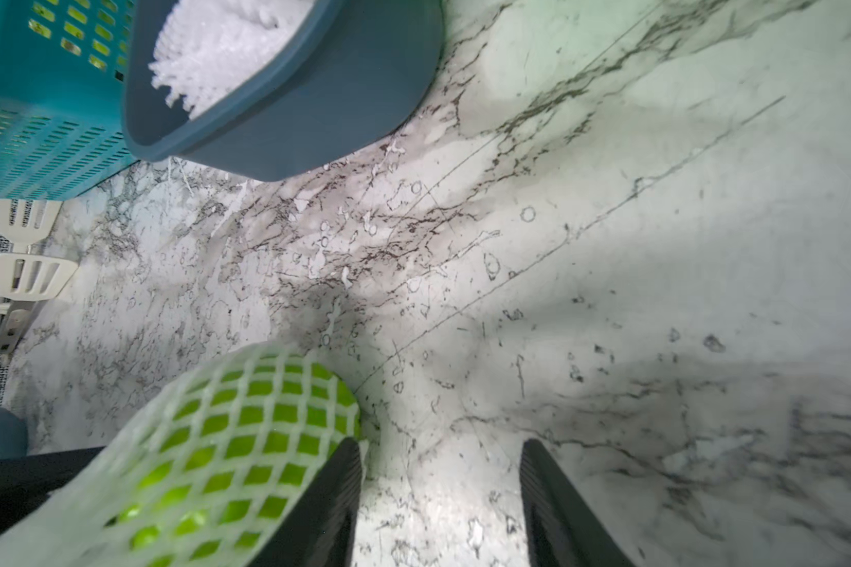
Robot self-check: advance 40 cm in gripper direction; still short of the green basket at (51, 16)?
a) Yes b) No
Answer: b
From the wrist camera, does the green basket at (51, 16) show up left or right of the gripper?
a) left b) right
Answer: a
